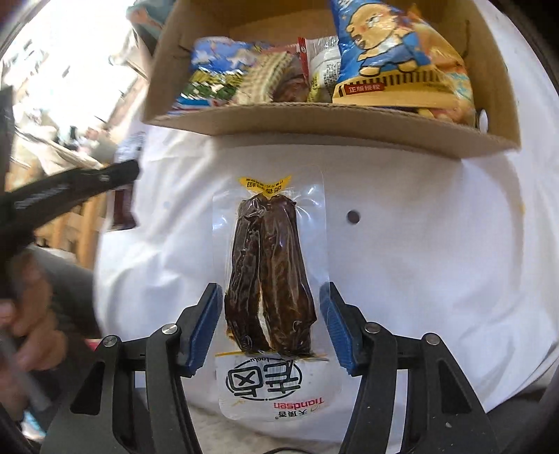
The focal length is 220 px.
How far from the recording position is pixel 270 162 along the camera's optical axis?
201mm

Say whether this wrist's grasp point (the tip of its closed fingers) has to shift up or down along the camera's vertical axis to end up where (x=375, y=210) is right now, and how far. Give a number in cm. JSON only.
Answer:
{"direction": "up", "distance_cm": 5.4}

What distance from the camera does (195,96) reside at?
0.175 m

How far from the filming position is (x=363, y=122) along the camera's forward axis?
0.129 meters

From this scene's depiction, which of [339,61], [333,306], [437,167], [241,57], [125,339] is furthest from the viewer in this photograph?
[125,339]

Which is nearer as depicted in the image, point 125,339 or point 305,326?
point 305,326

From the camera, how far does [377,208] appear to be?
0.158 m

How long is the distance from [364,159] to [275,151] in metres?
0.086

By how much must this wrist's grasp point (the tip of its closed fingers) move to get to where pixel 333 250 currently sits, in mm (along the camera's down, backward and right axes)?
(-22, -37, 48)

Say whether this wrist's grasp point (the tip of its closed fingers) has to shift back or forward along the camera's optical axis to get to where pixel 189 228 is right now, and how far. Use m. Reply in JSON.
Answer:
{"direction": "forward", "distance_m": 0.094}

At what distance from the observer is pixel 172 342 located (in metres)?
0.067

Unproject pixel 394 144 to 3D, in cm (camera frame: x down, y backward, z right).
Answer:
(-7.9, -15.9, 11.2)

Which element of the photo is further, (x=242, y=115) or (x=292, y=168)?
(x=292, y=168)

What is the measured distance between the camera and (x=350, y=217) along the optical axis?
0.166m

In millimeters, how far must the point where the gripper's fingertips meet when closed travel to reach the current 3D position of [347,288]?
64

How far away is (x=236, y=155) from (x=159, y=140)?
0.168m

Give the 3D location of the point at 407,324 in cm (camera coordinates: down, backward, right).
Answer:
(7.1, -13.0, 10.5)

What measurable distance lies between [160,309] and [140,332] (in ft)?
0.134

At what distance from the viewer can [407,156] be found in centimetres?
15.4

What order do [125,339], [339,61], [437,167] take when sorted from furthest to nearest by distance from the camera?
[125,339], [437,167], [339,61]

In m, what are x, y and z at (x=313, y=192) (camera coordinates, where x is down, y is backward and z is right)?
(-0.026, -0.138, 0.028)

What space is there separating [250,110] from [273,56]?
86mm

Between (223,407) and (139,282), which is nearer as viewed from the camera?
(223,407)

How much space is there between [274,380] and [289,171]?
0.552 ft

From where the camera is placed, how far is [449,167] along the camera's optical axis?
13.7 cm

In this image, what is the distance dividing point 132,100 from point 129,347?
8.179 ft

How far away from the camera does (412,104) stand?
0.097 meters
